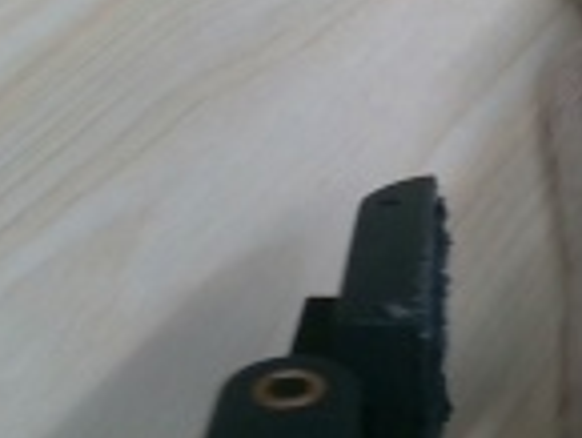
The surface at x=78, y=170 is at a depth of 14 cm.
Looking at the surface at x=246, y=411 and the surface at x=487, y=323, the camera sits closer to the surface at x=246, y=411.
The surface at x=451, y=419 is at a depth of 13 cm.
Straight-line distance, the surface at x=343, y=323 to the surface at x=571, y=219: 8 cm.
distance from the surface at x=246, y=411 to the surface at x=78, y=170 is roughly 8 cm
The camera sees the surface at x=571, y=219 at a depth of 14 cm.
